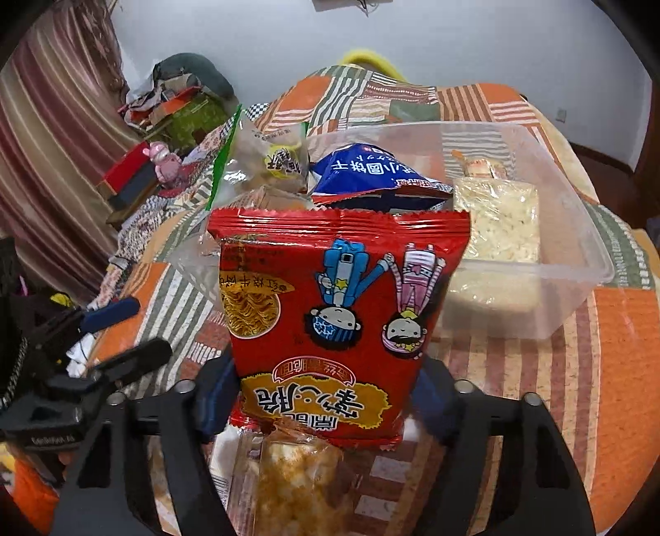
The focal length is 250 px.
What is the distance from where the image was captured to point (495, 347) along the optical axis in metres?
0.122

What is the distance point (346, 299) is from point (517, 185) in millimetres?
124

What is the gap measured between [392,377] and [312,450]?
46 mm

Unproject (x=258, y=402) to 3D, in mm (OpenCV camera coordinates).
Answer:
(-27, 54, 96)

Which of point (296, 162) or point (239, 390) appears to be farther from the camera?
point (296, 162)

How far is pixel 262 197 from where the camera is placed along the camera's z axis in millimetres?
146

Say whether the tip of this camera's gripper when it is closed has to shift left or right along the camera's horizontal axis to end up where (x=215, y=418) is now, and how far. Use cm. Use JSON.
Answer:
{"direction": "left", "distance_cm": 3.5}

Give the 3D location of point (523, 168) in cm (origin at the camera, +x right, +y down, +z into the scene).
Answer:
(17.3, -9.2, 15.5)

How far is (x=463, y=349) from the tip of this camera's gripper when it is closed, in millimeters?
83

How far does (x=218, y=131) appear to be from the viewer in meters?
0.952

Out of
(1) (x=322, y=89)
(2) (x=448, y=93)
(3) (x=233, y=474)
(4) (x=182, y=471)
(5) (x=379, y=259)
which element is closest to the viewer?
(4) (x=182, y=471)

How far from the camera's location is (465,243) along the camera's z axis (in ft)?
0.233

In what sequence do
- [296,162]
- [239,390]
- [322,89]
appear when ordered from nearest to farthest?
[239,390]
[296,162]
[322,89]

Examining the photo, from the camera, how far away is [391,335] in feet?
0.260

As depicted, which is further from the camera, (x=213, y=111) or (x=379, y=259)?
(x=213, y=111)

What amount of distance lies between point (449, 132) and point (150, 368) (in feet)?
0.876

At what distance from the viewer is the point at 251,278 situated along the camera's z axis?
0.077 m

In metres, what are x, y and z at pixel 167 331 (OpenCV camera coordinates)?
(-0.167, 0.062, 0.234)

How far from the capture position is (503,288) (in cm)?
8.8

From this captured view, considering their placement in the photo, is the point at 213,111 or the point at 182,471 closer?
the point at 182,471

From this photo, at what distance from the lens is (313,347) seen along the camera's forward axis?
84 mm

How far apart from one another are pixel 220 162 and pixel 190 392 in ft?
0.498

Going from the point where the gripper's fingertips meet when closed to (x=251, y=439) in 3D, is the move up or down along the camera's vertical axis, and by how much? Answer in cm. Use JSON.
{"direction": "down", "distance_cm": 6.5}

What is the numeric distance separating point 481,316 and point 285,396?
99 millimetres

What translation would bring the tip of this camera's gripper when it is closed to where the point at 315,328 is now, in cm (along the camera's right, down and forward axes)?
(-0.3, -1.9, -4.8)

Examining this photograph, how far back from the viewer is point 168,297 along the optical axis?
25.9 cm

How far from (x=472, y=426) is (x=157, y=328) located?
0.296m
